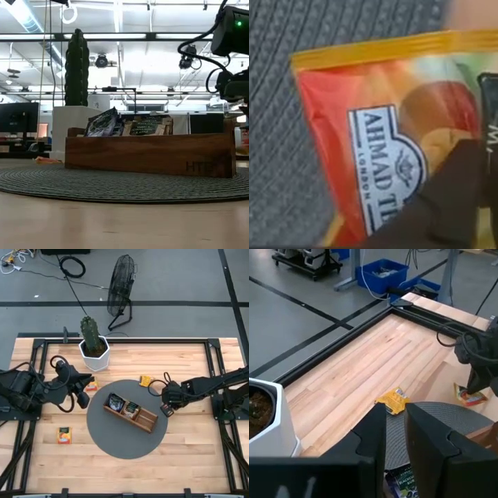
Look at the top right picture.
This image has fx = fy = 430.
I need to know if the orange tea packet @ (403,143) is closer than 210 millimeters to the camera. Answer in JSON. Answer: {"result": true}
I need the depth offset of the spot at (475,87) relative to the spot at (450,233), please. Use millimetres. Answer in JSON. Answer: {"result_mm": 42}
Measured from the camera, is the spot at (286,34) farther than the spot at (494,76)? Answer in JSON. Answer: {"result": true}
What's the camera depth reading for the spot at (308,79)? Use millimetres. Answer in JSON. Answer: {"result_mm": 110}
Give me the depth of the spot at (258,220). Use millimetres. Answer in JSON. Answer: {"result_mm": 160}
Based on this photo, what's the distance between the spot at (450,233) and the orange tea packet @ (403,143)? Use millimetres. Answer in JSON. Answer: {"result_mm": 47}
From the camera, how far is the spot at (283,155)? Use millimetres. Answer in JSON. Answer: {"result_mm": 152}
